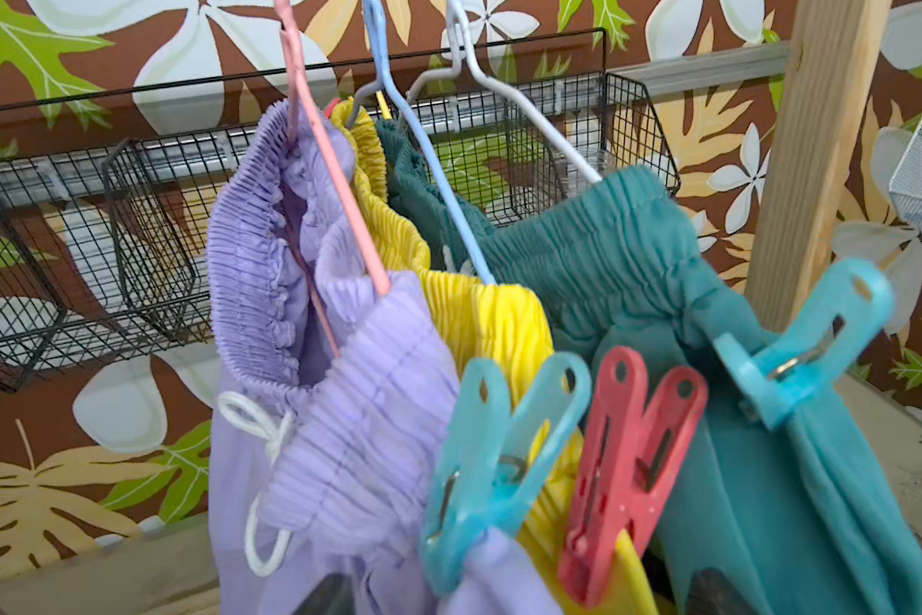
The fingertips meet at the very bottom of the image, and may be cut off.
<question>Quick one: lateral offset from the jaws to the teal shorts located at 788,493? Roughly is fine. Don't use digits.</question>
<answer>right by six centimetres</answer>
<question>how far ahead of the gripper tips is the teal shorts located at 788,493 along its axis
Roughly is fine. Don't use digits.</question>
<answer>three centimetres</answer>
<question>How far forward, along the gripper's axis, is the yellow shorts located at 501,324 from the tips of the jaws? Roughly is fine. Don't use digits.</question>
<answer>six centimetres</answer>
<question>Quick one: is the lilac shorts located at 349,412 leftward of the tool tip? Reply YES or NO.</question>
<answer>YES</answer>
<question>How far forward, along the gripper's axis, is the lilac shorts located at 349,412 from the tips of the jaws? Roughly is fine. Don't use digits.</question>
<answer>three centimetres</answer>
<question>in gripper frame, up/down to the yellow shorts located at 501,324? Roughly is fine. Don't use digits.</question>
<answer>up by two centimetres</answer>
